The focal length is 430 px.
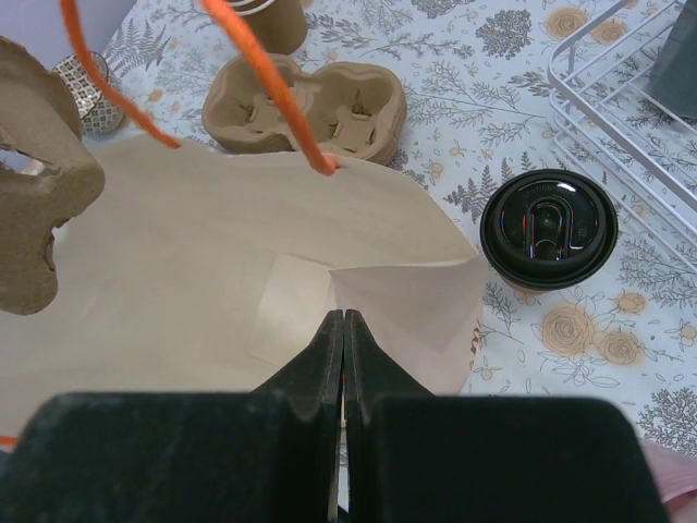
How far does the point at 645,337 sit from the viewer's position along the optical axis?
34.5 cm

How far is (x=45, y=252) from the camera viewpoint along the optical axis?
14.4 centimetres

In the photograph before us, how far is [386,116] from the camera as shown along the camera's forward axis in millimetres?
390

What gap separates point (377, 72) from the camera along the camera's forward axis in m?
0.402

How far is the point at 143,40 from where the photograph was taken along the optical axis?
621 millimetres

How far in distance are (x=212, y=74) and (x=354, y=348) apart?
1.832 ft

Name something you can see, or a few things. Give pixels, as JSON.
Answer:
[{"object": "bag", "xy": [218, 251]}]

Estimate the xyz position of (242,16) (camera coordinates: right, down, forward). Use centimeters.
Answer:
(-11.3, -26.4, 44.8)

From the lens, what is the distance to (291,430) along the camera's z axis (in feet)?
0.132

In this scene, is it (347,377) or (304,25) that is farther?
(304,25)

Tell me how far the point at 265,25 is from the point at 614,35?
0.359m

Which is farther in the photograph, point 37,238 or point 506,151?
point 506,151

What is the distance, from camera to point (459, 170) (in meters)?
0.428

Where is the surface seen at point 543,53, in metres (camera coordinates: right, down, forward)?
(0.200, -0.217, 0.434)

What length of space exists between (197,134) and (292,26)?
17.5 cm

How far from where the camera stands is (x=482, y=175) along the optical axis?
41.9cm

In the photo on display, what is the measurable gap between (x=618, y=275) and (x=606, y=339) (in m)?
0.056
